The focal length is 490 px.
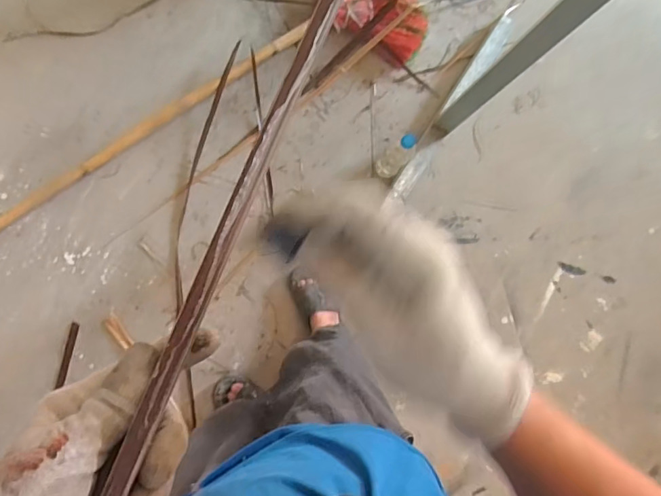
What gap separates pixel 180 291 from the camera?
117.5 centimetres

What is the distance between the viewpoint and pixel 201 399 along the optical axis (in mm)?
1149

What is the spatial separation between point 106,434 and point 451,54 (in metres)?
1.331

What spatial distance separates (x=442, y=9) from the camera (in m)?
1.322

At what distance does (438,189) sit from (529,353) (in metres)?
0.500

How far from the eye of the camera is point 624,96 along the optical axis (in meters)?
1.323

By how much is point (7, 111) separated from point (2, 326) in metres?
0.510

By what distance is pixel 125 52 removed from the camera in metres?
1.214

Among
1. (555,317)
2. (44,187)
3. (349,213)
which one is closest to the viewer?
(349,213)

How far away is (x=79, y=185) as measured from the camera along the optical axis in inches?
46.32

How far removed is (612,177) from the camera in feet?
4.290

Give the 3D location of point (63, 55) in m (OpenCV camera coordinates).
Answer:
(-0.654, -0.471, 1.190)

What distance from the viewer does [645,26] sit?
1.362 m

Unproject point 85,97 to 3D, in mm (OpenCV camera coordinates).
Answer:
(-600, -368, 1190)

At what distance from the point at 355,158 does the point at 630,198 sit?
75.7 centimetres

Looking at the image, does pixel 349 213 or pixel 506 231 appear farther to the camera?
pixel 506 231

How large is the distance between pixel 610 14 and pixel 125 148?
131.8cm

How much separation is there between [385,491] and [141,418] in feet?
0.785

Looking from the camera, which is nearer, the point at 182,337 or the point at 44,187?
the point at 182,337

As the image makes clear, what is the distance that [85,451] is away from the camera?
214mm

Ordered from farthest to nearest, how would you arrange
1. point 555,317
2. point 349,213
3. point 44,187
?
point 555,317 → point 44,187 → point 349,213

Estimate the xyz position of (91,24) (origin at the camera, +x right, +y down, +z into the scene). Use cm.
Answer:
(-59.5, -55.6, 120.7)

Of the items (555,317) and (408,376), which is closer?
(408,376)
